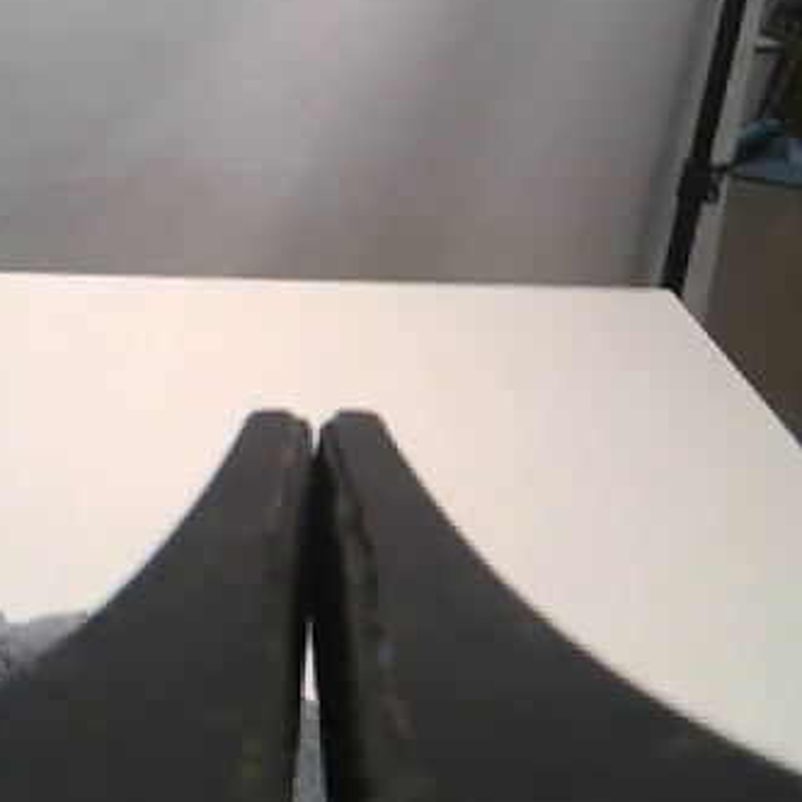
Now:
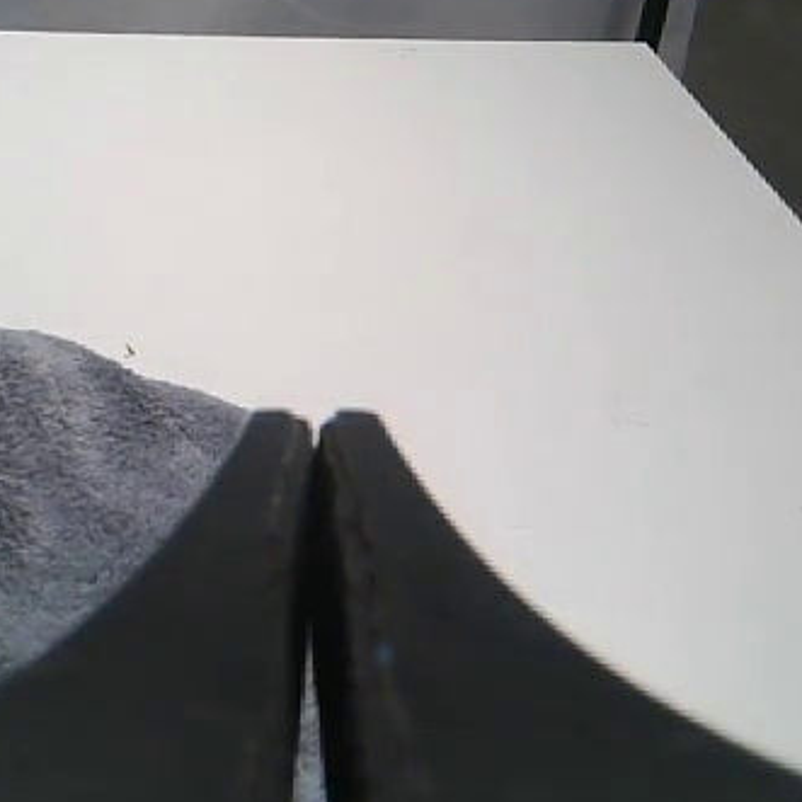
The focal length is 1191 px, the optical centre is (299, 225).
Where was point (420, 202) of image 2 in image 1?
[450, 455]
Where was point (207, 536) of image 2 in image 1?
on the gripper
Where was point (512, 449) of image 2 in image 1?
hidden
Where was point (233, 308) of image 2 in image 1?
hidden
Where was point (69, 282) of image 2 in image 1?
[108, 537]
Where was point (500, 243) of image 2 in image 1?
[529, 501]
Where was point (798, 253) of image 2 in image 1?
out of view
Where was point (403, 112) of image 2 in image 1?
[433, 361]
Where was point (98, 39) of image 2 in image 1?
[142, 284]
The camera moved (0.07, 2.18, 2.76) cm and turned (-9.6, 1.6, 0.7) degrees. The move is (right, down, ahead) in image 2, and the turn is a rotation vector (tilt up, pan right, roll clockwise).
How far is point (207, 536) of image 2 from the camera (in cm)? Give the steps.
Match in image 1: it moves with the camera, so can't triangulate
Estimated depth ≈ 8.9 cm
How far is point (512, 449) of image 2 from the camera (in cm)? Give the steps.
Match in image 1: hidden, so can't triangulate
Estimated depth ≈ 39.2 cm
